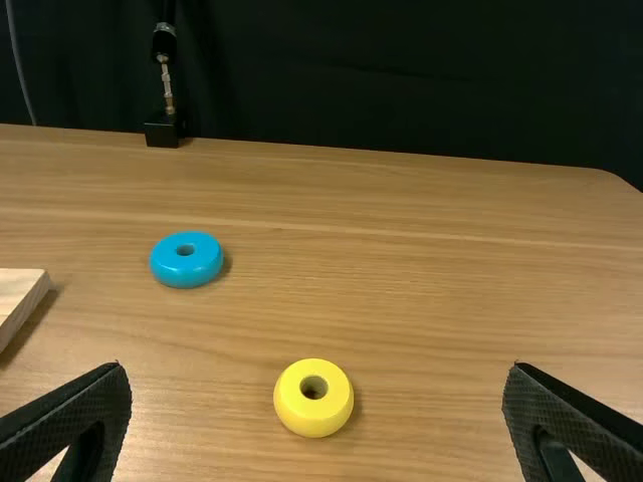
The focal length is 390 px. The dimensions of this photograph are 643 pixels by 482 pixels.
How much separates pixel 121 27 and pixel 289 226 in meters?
0.49

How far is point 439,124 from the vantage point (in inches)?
26.78

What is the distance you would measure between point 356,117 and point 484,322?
0.47 meters

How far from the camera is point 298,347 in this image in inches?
11.32

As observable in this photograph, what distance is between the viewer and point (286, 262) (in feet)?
1.21

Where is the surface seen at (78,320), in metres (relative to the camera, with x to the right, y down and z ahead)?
(-0.179, 0.059, 0.293)

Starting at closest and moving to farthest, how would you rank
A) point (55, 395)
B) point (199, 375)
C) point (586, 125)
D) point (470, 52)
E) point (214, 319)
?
point (55, 395) < point (199, 375) < point (214, 319) < point (470, 52) < point (586, 125)

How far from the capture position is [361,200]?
1.562 feet

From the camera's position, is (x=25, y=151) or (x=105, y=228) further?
(x=25, y=151)

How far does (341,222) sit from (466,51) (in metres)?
0.40

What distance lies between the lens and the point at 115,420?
89 mm

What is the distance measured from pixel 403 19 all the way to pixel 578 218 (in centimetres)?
38.8

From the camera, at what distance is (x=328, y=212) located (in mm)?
448

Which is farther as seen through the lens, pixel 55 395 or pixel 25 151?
pixel 25 151

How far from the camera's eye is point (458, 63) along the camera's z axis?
0.63 m

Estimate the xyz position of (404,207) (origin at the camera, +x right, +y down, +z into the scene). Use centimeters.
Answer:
(10.7, -4.3, 46.9)

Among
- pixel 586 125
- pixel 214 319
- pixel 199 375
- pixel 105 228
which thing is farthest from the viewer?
pixel 586 125

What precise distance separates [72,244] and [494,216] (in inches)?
18.09

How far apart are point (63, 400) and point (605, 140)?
2.764 feet

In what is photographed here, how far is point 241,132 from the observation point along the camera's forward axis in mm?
715

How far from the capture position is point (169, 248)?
0.34 metres

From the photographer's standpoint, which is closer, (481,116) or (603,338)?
(603,338)

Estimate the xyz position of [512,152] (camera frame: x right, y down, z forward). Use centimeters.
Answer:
(35.5, -16.3, 69.6)
